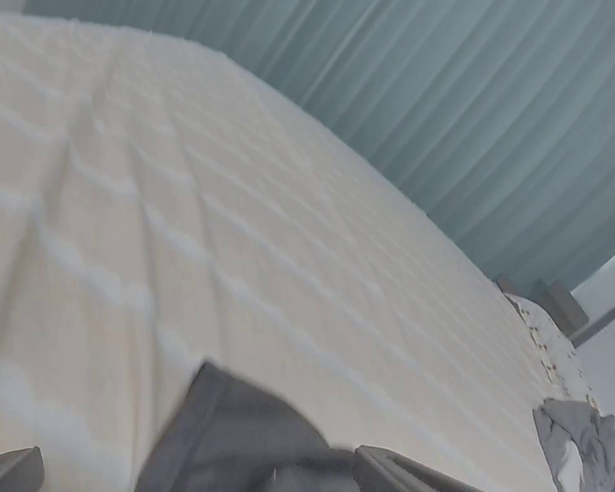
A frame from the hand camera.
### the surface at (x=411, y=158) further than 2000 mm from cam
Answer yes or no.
no

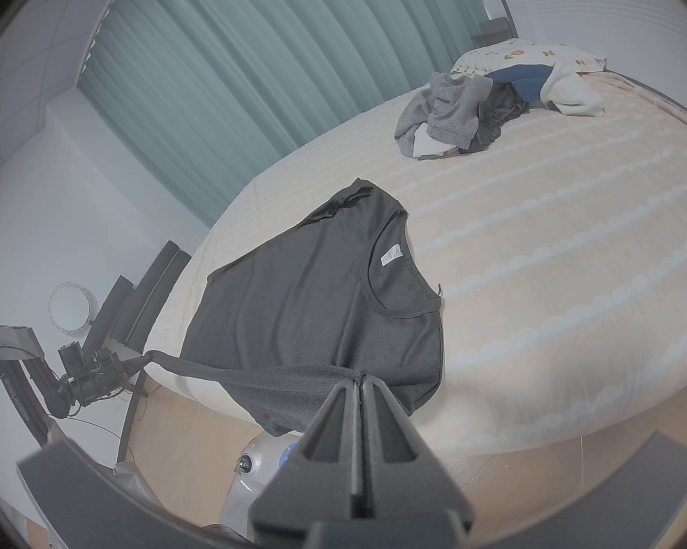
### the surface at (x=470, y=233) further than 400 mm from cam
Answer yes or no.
no

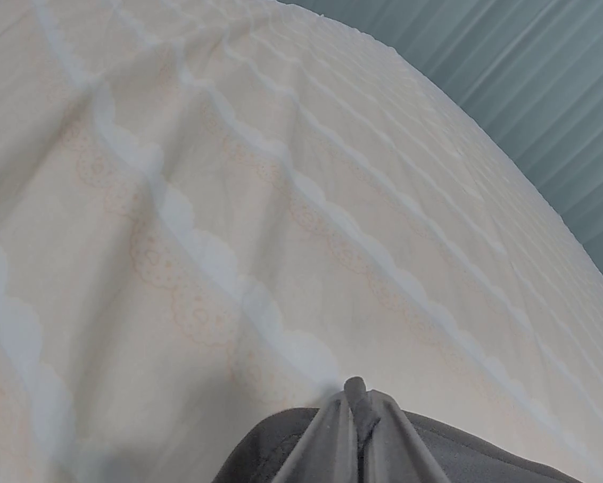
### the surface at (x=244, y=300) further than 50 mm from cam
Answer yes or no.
yes

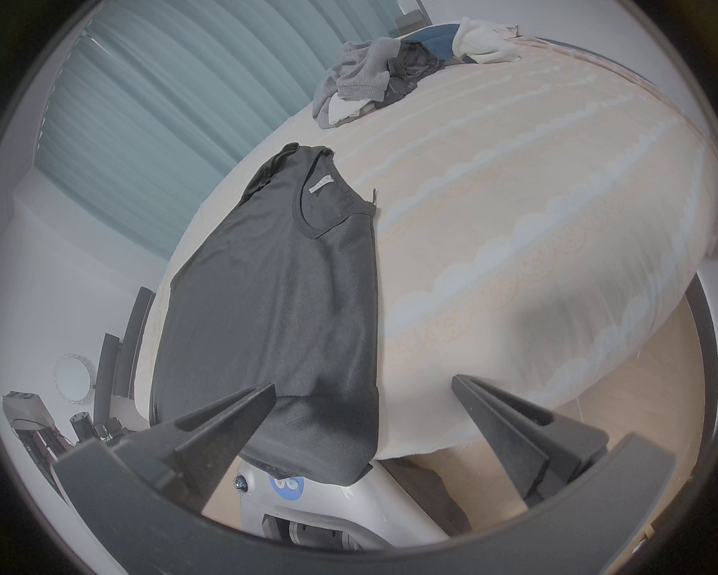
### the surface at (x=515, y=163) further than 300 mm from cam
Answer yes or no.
no

